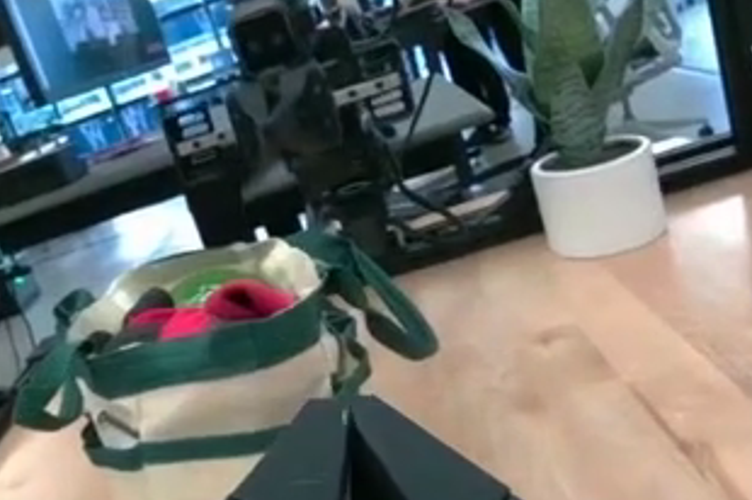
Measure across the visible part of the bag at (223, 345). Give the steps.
Actual span ≈ 17.0 cm
Edges: (85, 451), (353, 246)
Span in pixels = sqrt((353 - 85)^2 + (451 - 246)^2) = 337 px
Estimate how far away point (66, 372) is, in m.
0.341
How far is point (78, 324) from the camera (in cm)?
41.0
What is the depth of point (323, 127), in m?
0.555
